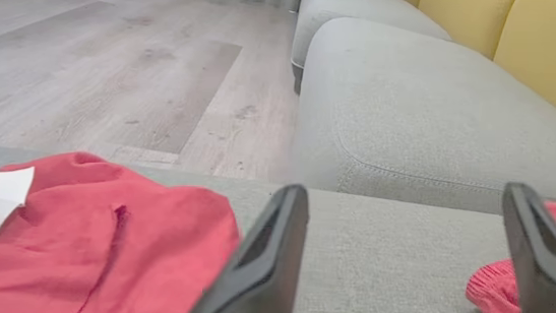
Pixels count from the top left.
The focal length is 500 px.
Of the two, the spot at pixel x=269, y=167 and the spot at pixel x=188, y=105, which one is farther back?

the spot at pixel x=188, y=105

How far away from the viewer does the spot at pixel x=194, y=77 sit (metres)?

approx. 1.83 m

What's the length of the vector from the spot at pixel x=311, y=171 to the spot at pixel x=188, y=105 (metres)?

approx. 0.97 m

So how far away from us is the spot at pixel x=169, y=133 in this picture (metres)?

approx. 1.39 m

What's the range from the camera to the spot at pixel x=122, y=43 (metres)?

approx. 2.05 m

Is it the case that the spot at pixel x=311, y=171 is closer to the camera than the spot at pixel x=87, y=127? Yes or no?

yes

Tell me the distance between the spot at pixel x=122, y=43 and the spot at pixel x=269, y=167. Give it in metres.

approx. 1.04 m

